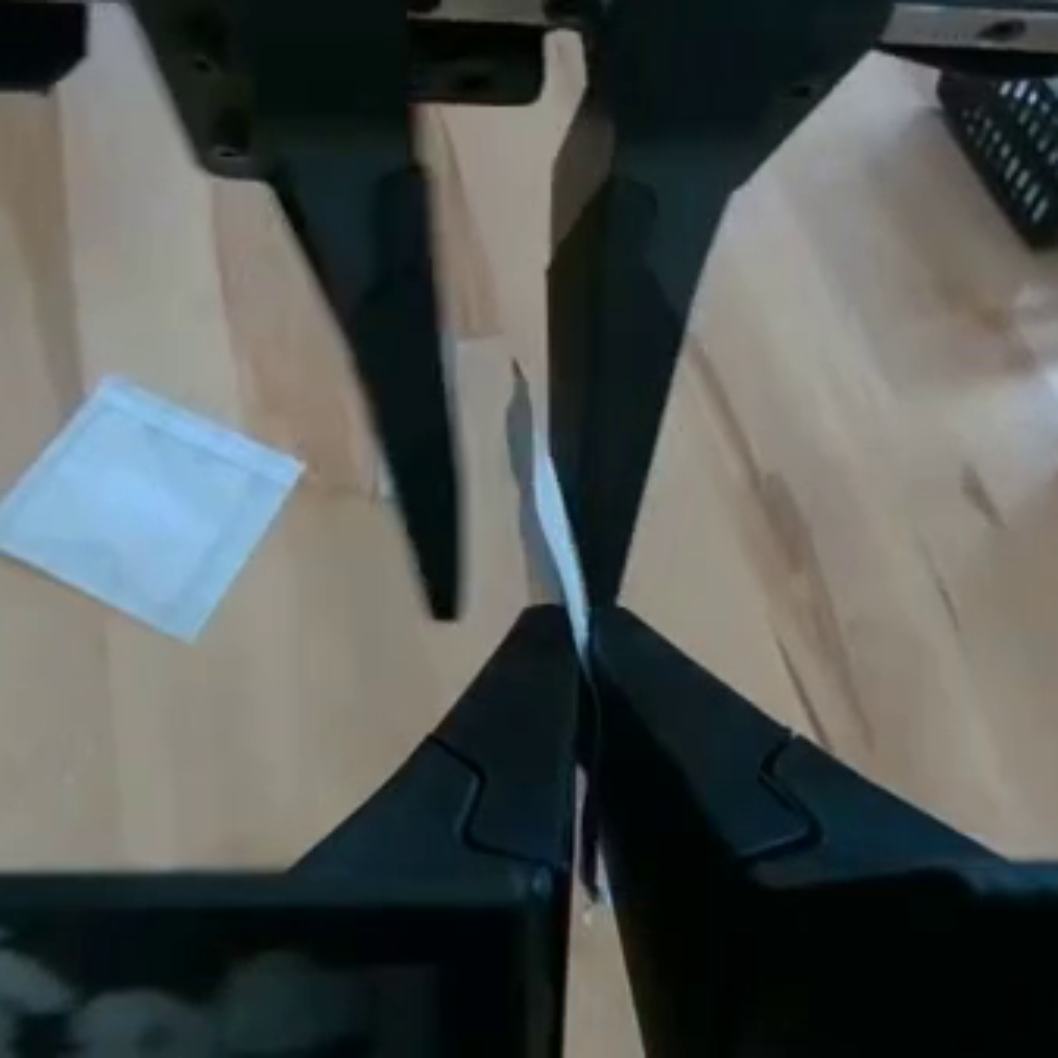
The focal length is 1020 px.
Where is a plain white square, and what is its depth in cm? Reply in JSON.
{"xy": [148, 496], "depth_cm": 27.8}
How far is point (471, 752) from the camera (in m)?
0.07
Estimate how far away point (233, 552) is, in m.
0.27
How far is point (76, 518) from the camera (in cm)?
27.2
